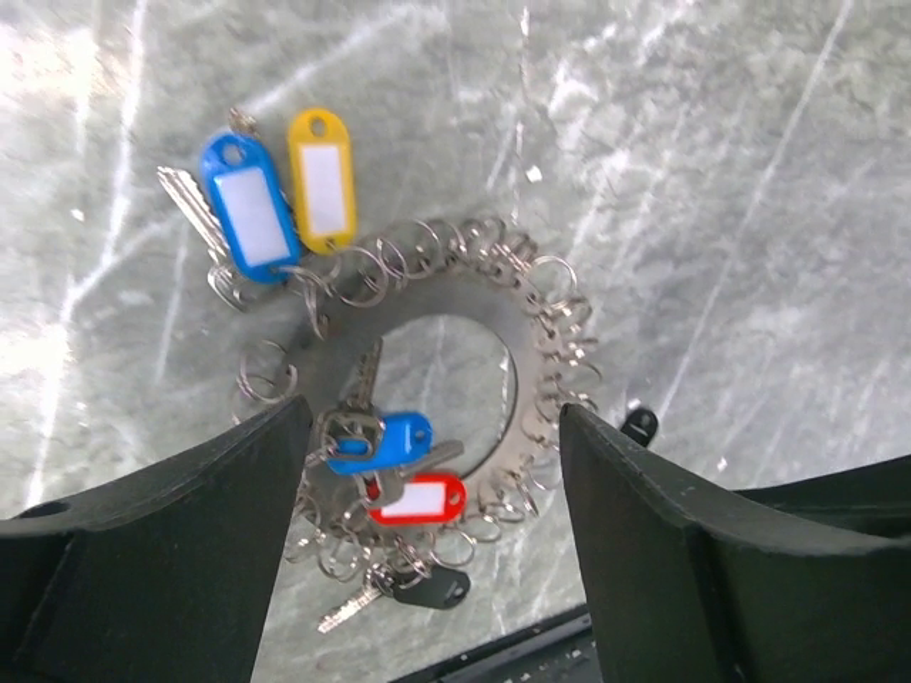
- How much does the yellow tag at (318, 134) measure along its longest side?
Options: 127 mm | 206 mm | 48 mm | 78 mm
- 48 mm
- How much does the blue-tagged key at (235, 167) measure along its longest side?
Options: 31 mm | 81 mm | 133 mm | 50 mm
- 50 mm
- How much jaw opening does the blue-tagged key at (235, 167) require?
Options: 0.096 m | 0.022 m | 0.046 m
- 0.022 m
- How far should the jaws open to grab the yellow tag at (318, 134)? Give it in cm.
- 2.0 cm
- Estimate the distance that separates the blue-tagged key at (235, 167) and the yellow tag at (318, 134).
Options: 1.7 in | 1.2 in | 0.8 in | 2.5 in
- 1.2 in
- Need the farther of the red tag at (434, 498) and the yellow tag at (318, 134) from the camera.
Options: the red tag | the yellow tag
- the red tag
